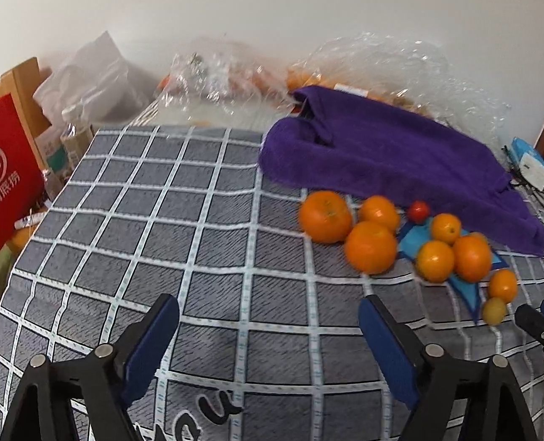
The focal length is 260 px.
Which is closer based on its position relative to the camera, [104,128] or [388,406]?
[388,406]

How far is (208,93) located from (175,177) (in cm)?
14.8

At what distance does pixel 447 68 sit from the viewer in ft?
1.205

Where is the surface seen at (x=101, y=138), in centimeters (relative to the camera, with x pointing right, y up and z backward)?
(-20.2, 9.9, -24.8)

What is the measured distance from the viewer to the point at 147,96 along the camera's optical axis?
513 mm

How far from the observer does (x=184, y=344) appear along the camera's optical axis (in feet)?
0.424

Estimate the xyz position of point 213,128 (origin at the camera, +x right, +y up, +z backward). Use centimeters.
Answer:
(-6.7, 10.6, -27.9)

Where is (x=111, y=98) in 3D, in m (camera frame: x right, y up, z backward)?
(-0.300, 0.233, -0.377)

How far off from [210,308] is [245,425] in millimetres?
74

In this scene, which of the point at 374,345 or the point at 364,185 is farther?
the point at 364,185

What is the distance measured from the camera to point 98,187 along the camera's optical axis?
0.211m

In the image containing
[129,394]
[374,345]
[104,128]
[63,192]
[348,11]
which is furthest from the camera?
[348,11]

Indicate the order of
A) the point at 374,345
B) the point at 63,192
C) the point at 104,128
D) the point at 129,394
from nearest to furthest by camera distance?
the point at 129,394 < the point at 374,345 < the point at 63,192 < the point at 104,128

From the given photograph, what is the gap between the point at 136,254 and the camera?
0.168 m

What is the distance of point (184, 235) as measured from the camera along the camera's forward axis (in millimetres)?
186

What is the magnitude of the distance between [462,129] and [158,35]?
63.2cm

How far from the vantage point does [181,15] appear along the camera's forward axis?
37.8 cm

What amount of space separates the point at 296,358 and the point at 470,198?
0.219 metres

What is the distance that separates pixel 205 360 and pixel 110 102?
479 mm

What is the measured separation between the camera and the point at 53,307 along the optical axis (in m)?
0.123

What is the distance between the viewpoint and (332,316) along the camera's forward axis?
5.96 inches

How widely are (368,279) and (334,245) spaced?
0.121 feet

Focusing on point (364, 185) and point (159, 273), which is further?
point (364, 185)
